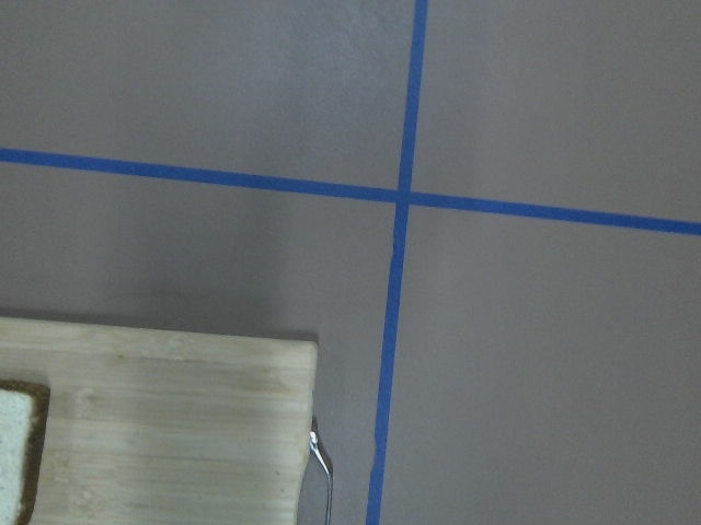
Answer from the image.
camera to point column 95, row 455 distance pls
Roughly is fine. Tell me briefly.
36 centimeters.
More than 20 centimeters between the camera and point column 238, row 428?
Yes
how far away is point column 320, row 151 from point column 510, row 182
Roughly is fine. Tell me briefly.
Just about 15 centimeters.
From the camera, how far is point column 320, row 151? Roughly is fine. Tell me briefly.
Somewhere near 40 centimeters.
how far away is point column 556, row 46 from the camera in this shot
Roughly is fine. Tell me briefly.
Estimated at 41 centimeters.
